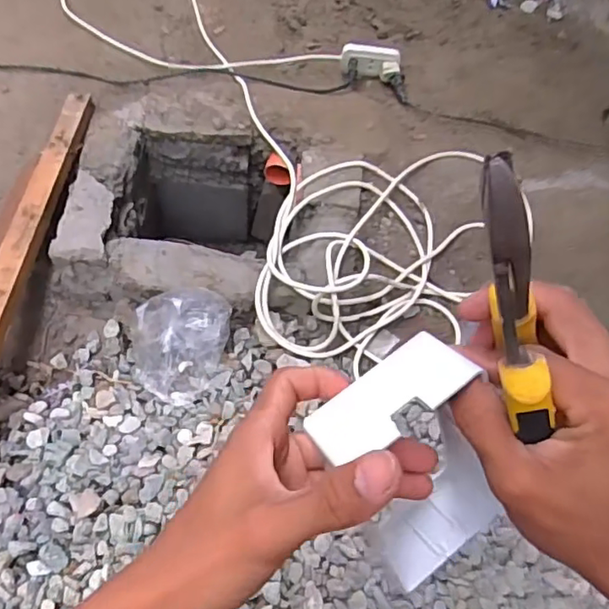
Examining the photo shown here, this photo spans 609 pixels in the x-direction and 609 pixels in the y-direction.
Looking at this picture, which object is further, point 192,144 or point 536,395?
point 192,144

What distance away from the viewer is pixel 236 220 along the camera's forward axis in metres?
1.230

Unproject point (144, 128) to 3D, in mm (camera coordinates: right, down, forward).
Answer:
(-290, -319, 1055)

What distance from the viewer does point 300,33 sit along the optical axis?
1.284 meters

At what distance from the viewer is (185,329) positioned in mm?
894

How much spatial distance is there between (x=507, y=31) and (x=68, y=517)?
1.263 meters

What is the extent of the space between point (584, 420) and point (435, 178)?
0.897 metres

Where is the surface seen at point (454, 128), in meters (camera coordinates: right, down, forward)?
(0.292, -0.341, 1.123)

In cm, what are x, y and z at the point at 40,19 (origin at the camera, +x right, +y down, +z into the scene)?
(-56.7, -61.3, 124.6)

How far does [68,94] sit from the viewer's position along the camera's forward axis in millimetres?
1116

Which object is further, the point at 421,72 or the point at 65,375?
the point at 421,72

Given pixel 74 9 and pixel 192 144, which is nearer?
pixel 192 144

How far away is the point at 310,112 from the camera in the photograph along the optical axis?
107.7cm

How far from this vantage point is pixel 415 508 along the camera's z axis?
33.9 centimetres

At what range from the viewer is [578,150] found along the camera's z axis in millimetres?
1142

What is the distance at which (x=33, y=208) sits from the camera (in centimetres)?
92.8

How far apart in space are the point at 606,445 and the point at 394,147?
931 millimetres

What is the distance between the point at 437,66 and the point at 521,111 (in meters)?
0.202

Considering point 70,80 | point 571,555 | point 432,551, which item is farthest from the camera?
point 70,80

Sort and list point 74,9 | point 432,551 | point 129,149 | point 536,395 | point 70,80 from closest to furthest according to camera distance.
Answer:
1. point 536,395
2. point 432,551
3. point 129,149
4. point 70,80
5. point 74,9

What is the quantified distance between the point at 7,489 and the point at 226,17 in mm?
1042

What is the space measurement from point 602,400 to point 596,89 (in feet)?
3.810

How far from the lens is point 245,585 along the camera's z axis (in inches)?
8.96
